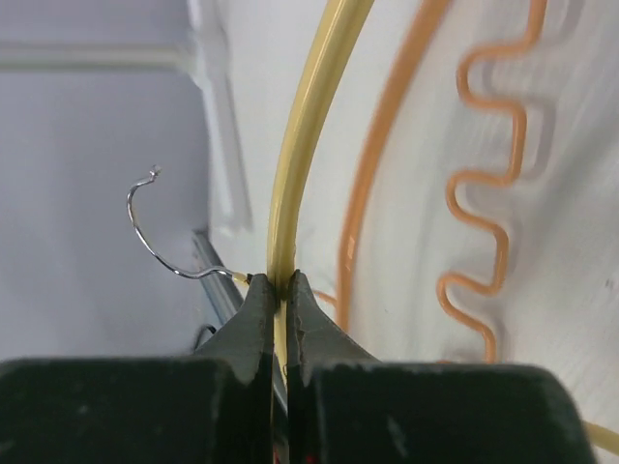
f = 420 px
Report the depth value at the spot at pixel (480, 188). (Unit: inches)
7.2
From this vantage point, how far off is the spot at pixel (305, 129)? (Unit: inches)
4.0
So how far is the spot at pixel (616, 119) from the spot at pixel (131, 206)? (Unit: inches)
22.9
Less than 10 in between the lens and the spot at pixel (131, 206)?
No.
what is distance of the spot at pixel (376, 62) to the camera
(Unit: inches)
8.9
